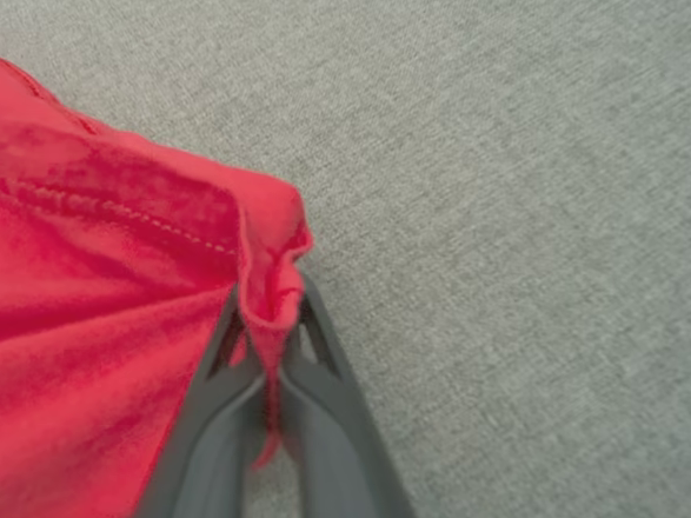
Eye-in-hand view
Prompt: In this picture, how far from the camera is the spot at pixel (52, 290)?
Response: 13.0 cm.

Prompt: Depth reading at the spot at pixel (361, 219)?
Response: 13.8 cm.

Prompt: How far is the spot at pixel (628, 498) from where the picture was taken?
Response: 10.7 cm.

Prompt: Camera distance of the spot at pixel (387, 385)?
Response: 11.9 cm.

